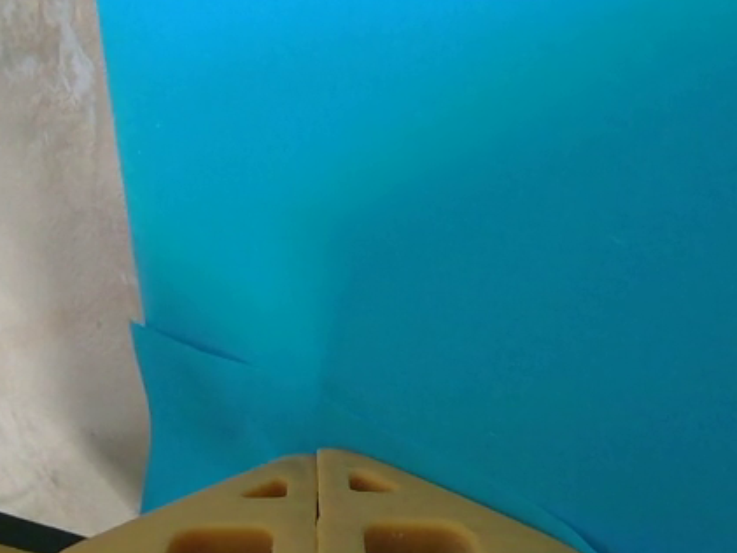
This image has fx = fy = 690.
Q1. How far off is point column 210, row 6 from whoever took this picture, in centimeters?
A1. 8.2 centimeters

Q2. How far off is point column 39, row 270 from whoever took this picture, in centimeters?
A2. 15.3 centimeters

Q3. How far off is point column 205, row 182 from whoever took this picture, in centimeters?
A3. 9.4 centimeters

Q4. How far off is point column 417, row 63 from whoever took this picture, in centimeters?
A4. 6.4 centimeters

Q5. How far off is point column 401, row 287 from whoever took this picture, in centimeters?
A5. 7.5 centimeters

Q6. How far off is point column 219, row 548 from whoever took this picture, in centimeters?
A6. 7.3 centimeters

